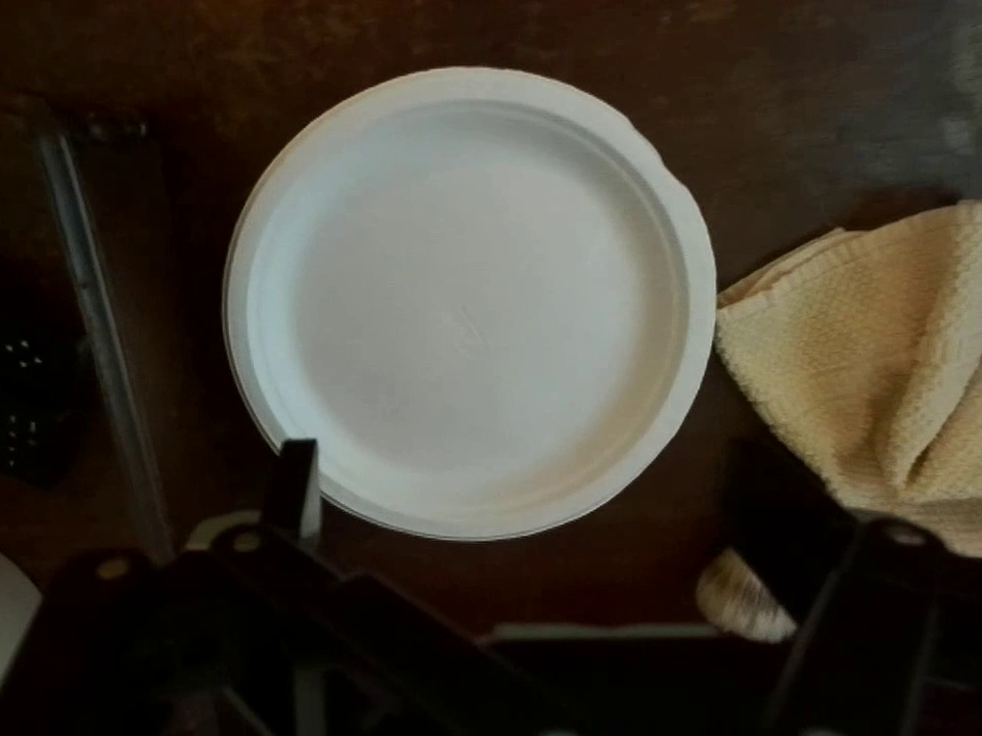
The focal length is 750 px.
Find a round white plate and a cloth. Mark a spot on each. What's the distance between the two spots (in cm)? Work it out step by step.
Round white plate: at (472, 274), depth ≈ 40.1 cm
Cloth: at (872, 351), depth ≈ 38.0 cm
Difference in the image plane ≈ 20.4 cm
Depth difference = 40.1 - 38.0 = 2.1 cm
Straight-line distance = sqrt(difference in the image plane^2 + depth difference^2) = sqrt(20.4^2 + 2.1^2) = 20.5 cm
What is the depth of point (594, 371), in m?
0.415
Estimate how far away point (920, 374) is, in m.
0.366
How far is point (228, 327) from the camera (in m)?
0.407
